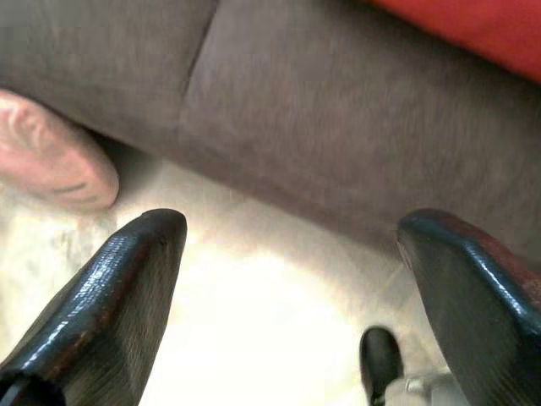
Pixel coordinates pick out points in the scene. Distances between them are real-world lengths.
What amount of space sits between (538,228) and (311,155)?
0.176m

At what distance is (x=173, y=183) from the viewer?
2.586 ft

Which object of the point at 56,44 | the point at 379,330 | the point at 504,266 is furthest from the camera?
the point at 379,330

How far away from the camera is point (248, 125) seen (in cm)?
32.1

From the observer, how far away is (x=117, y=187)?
2.363 ft

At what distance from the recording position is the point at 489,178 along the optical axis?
24.3 centimetres

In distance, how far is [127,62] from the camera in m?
0.367

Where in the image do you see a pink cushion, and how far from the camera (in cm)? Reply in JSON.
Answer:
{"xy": [51, 161], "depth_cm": 59.3}

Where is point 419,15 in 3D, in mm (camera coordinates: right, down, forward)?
(107, -134, 244)

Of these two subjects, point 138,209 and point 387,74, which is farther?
point 138,209

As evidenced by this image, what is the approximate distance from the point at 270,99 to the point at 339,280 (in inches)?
17.24

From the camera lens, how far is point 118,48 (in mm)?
367

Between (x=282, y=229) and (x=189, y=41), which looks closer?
(x=189, y=41)

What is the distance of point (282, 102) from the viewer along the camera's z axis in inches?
11.69

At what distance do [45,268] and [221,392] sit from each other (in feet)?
1.701

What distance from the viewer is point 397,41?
0.845 feet

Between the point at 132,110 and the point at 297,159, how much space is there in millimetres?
218

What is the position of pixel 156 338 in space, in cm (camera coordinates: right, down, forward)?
(-2.7, 3.2, 7.9)
